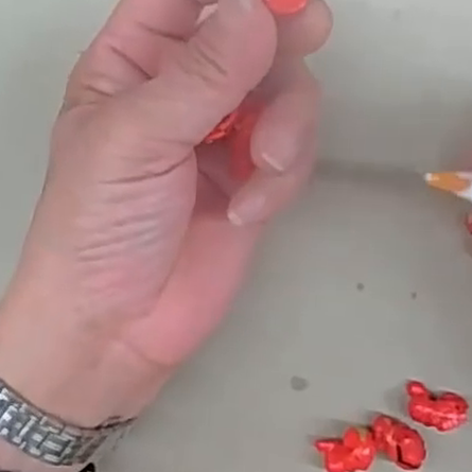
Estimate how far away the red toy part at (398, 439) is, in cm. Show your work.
Endpoints: (370, 421), (424, 462)
Real size ≈ 2.4 cm
Apparent size = √((424 - 370)² + (462 - 421)²) = 68 px
Focal length ≈ 740 px
Distance = focal length × real size / apparent size = 740 × 2.4 / 68 = 26.1 cm
